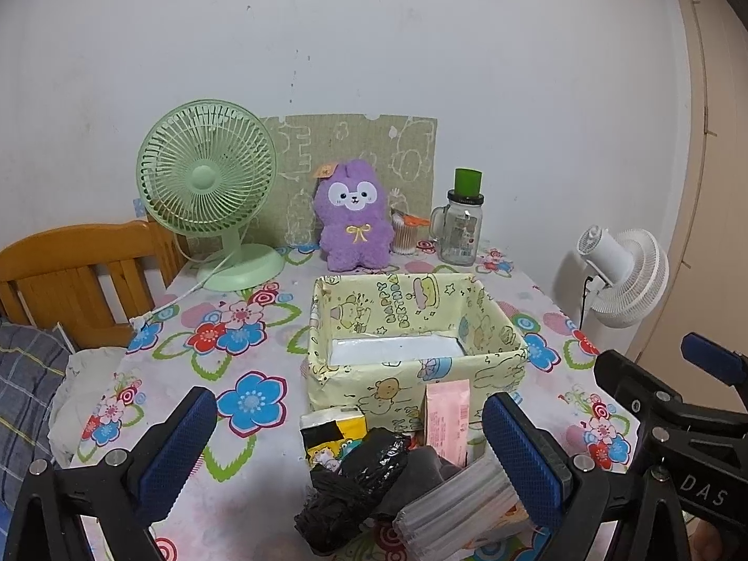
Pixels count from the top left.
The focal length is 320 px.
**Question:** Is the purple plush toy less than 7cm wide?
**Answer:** No

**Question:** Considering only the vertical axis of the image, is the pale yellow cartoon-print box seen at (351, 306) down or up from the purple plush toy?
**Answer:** Down

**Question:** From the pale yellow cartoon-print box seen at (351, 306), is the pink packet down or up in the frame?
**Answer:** Down

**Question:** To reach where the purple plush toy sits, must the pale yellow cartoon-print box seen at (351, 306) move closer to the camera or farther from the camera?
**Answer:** Farther

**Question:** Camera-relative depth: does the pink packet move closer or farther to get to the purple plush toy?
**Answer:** Farther

